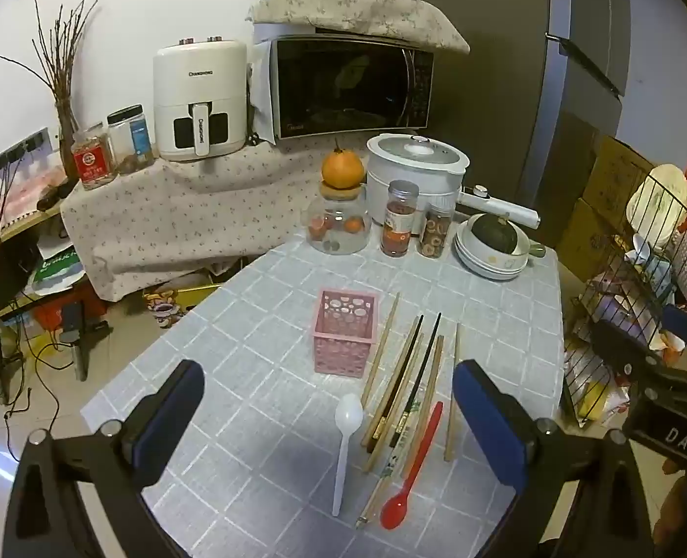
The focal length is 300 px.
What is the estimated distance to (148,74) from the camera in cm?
57.5

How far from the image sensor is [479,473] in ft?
0.976

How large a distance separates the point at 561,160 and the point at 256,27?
3.129 ft

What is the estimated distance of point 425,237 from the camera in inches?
23.60

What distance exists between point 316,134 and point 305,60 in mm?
190

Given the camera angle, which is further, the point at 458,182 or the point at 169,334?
the point at 458,182

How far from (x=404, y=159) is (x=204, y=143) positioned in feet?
1.364

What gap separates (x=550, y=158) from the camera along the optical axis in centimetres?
64.5

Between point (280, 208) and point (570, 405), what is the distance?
3.053 ft

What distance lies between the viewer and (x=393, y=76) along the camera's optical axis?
25.05 inches

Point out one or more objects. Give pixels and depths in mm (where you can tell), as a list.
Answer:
- red plastic spoon (414,470): 301 mm
- pink perforated plastic holder (344,334)
- grey checked-cloth table (253,460): 304 mm
- white plastic spoon (344,453): 313 mm

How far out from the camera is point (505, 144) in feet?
2.422

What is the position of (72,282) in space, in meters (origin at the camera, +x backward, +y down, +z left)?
(-0.544, 0.010, 0.699)

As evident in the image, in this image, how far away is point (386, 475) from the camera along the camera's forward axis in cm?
29.8

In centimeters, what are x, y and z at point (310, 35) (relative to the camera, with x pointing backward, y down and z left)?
(-48.5, -52.2, 6.1)

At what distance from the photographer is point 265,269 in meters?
0.561

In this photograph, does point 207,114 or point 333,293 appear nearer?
point 333,293
